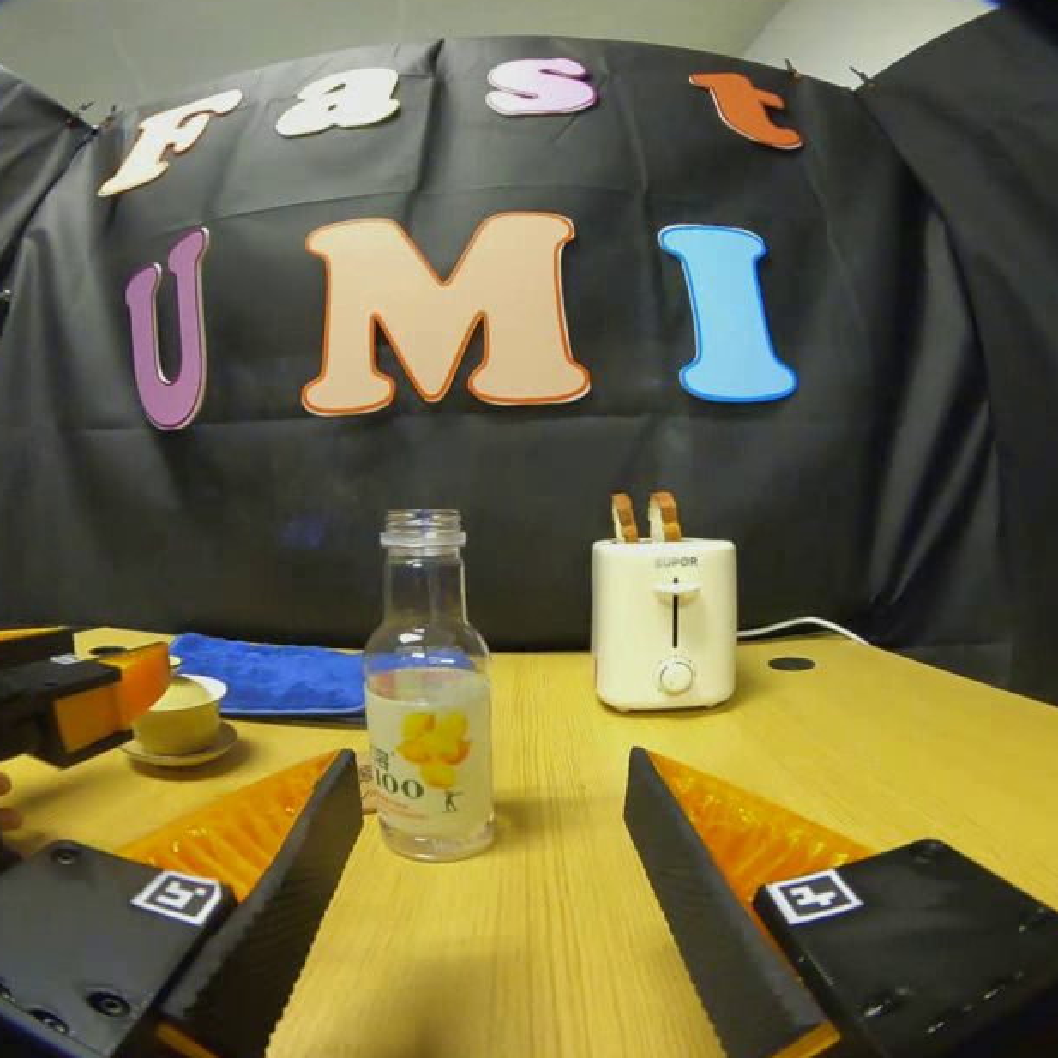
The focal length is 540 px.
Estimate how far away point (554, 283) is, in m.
0.665
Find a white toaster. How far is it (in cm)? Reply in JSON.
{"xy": [664, 623], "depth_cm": 43.5}
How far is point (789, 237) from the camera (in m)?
0.648
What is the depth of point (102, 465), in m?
0.645
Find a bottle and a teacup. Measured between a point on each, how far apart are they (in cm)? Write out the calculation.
Bottle: pixel (429, 717), depth ≈ 22.4 cm
Teacup: pixel (182, 719), depth ≈ 29.5 cm
Gap in the image plane ≈ 18.6 cm
Depth gap = 29.5 - 22.4 = 7.1 cm
Total distance = √(gap in the image plane² + depth gap²) = √(18.6² + 7.1²) = 19.9 cm
